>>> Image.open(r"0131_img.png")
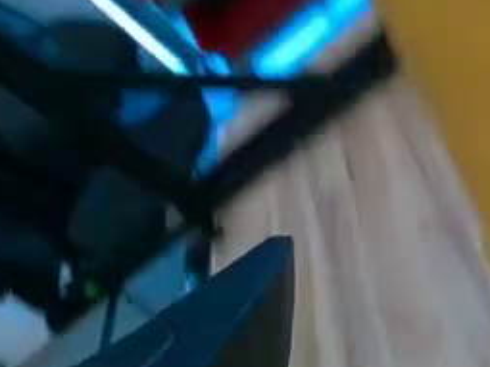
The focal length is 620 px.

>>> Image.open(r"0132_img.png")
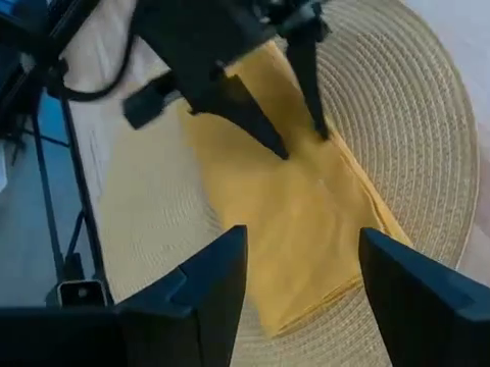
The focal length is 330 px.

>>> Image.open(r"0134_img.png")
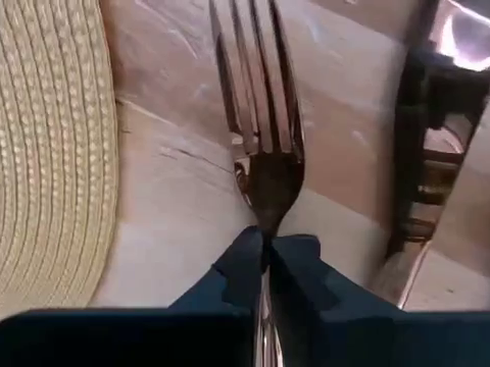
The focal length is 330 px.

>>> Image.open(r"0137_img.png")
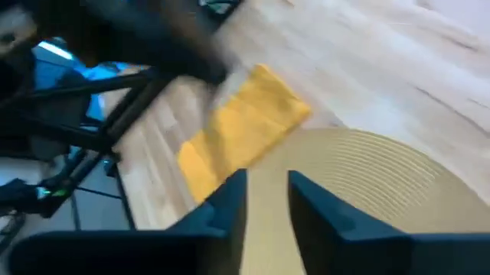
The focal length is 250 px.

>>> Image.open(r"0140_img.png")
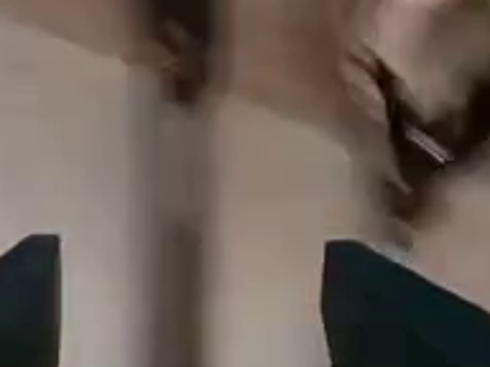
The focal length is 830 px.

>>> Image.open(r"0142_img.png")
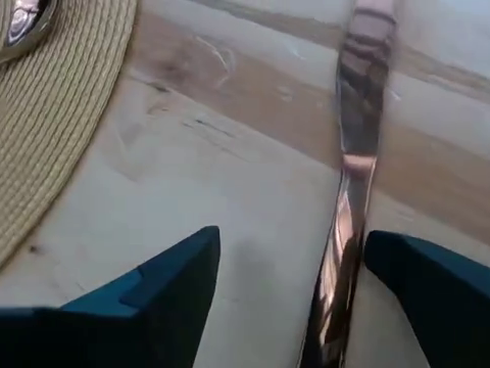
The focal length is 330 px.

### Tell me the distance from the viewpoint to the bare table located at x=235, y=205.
0.115 metres

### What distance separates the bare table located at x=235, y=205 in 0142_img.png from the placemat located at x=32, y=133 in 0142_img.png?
0.106 metres

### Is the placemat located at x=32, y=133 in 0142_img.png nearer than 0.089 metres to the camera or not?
nope

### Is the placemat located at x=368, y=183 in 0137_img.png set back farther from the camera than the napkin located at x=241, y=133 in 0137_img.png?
nope

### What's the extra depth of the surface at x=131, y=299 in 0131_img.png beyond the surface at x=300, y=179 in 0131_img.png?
0.152 metres

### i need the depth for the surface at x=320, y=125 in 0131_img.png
0.688 metres

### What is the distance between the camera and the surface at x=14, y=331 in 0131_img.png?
2.935 metres

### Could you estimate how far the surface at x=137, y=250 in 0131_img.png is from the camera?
0.816 metres

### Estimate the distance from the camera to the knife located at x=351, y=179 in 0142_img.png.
0.102 metres

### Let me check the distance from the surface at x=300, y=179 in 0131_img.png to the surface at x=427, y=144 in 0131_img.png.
0.164 metres

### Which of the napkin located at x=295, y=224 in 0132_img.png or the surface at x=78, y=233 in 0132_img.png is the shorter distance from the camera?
the napkin located at x=295, y=224 in 0132_img.png

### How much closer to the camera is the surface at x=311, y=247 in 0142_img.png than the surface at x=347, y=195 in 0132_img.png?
0.121 metres

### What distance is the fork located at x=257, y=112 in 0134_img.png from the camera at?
0.089 metres

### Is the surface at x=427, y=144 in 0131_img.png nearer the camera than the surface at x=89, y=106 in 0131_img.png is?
yep

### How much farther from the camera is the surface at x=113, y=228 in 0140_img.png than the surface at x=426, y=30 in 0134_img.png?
0.078 metres

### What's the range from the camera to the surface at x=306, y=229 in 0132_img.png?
0.236 metres

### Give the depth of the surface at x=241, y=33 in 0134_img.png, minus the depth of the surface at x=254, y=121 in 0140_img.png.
-0.060 metres

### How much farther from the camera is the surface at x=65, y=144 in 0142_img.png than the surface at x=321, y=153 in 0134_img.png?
0.060 metres

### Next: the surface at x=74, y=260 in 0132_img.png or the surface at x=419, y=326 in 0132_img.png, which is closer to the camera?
the surface at x=419, y=326 in 0132_img.png

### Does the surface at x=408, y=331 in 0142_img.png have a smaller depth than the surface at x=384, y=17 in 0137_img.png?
yep

